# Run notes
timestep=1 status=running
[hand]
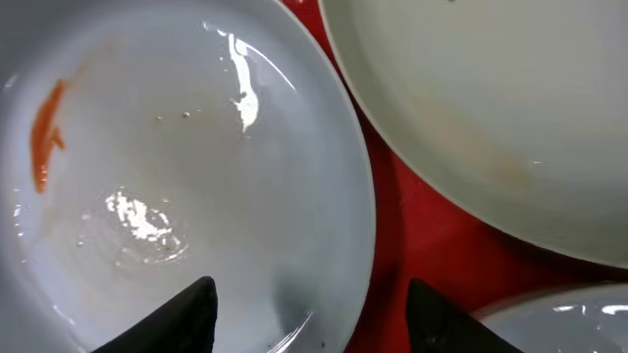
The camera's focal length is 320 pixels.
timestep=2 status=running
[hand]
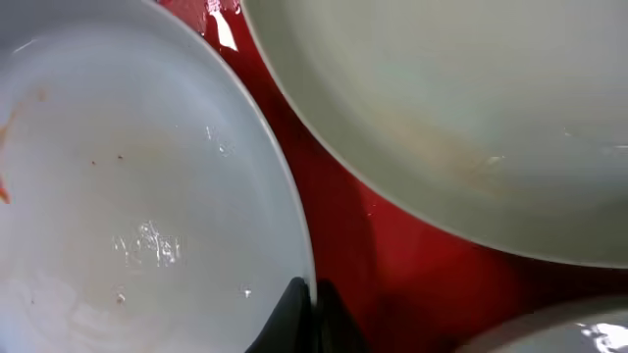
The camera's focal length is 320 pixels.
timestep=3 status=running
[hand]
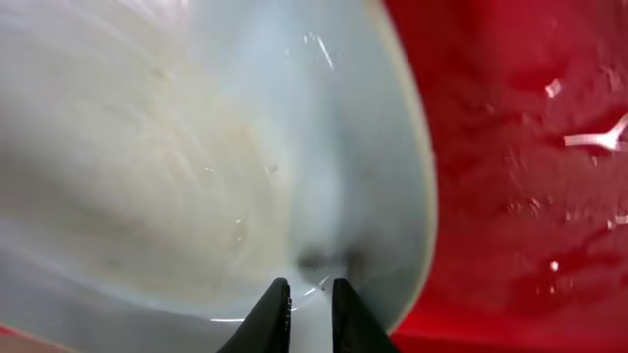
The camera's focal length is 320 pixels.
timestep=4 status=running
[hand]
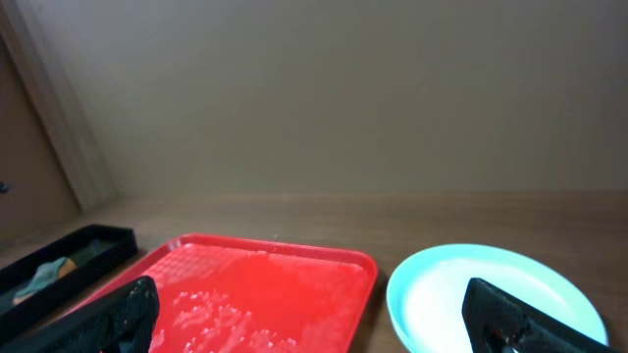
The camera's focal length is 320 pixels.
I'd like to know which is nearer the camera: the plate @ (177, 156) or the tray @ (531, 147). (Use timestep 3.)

tray

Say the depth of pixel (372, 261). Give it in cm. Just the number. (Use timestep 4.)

42.1

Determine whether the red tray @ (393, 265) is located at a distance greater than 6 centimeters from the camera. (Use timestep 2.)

Yes

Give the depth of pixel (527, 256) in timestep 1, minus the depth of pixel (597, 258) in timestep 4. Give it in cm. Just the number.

-26.4

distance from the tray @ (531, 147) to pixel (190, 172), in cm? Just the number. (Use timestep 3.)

8.8

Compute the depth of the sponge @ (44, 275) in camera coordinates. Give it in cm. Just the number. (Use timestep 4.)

53.2

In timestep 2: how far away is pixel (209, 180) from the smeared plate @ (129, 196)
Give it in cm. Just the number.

3.3

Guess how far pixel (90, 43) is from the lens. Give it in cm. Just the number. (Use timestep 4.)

80.6

